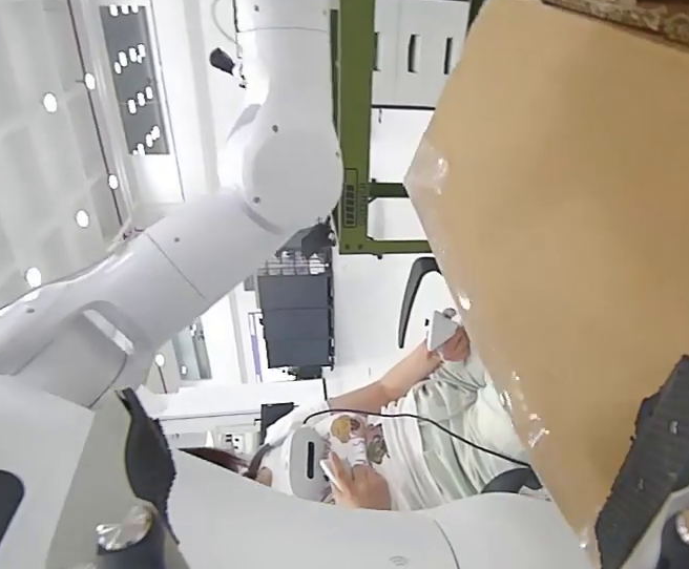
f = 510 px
How far does pixel <547, 280> lie from the point of view of this shot?
=> 19.4 centimetres from the camera.
What's the distance to pixel <530, 331> from the camera position?
=> Looks like 19.7 centimetres.
how far away is pixel <408, 527> from pixel <683, 399>
=> My estimate is 28.0 centimetres.
How far is it from pixel <191, 143> over to pixel <547, 280>?
=> Best guess: 780.5 centimetres.
So how far away from us is pixel <191, 143> in this picture?
=> Around 744.6 centimetres.
